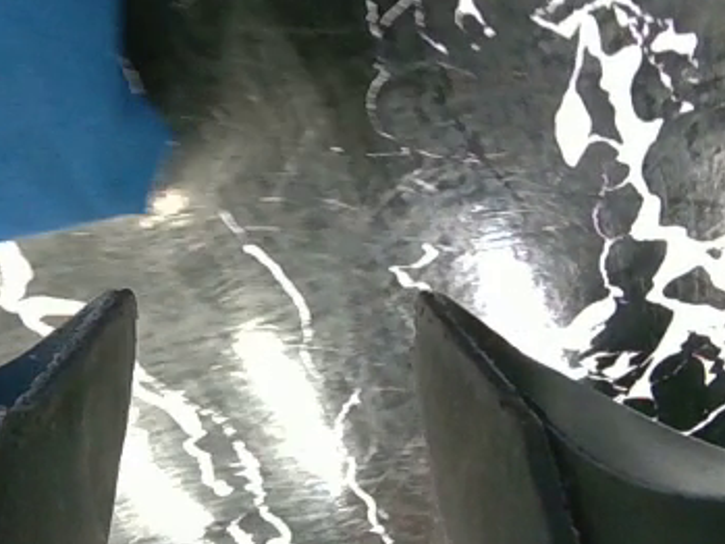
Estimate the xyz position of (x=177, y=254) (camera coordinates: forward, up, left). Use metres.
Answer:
(0.170, 0.004, 0.039)

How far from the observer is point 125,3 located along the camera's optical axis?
135mm

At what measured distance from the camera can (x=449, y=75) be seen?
0.490 ft

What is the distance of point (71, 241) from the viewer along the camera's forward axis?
0.545 ft

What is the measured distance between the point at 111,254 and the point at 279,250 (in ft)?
0.12

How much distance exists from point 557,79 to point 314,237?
0.187 feet

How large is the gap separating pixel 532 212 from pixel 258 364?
72mm

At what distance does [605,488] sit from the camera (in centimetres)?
6.8

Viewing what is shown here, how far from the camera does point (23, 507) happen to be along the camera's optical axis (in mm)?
85

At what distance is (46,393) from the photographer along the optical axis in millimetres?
94

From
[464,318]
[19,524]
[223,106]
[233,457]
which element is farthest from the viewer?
[233,457]

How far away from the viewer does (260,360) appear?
192 millimetres

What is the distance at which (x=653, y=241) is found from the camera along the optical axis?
17.8cm

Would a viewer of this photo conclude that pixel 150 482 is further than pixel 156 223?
Yes

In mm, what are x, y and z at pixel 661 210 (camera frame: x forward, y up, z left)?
(173, 13, -61)

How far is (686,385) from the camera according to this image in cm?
20.8

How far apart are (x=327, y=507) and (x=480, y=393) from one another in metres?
0.14

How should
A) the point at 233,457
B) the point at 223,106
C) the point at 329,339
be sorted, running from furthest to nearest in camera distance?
the point at 233,457 > the point at 329,339 > the point at 223,106

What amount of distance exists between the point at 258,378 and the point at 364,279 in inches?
1.53

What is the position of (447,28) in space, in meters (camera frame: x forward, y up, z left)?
(0.143, 0.043, -0.015)

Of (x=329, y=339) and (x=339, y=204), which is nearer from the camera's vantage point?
(x=339, y=204)

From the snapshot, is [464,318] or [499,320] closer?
[464,318]

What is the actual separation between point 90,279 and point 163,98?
0.158ft
